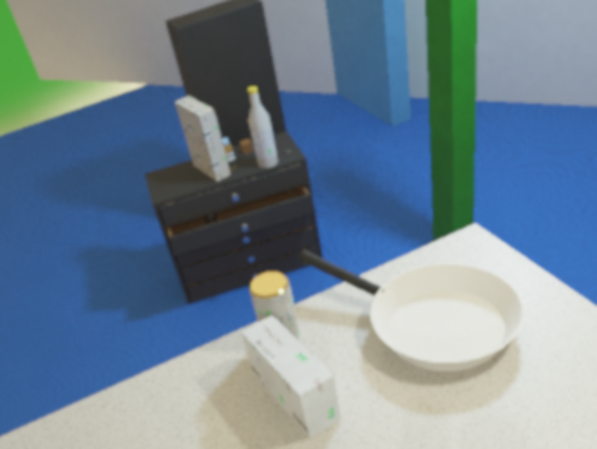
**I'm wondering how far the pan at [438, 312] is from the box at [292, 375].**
About 32.3 centimetres

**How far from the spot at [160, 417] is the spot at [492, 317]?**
About 57.0 centimetres

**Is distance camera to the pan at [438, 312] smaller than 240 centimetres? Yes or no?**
Yes

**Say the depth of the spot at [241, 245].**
About 264.9 centimetres

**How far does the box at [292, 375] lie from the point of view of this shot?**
About 91.3 centimetres

